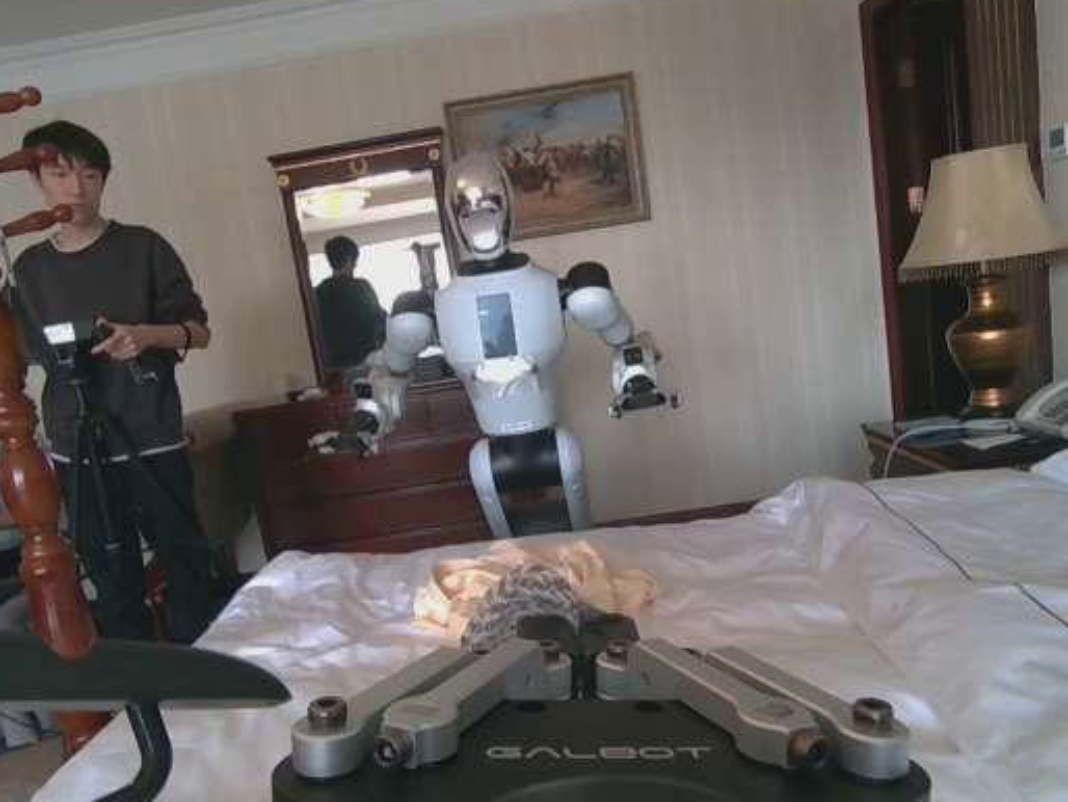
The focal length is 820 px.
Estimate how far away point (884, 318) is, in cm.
354.5
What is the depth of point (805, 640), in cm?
107.8
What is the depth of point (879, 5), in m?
3.145
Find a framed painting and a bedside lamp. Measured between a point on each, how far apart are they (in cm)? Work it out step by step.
Framed painting: pixel (566, 140), depth ≈ 346.0 cm
Bedside lamp: pixel (985, 212), depth ≈ 212.3 cm
Difference in the image plane ≈ 124.9 cm
Depth difference = 346.0 − 212.3 = 133.7 cm
Distance = √(difference in the image plane² + depth difference²) = √(124.9² + 133.7²) = 183.0 cm
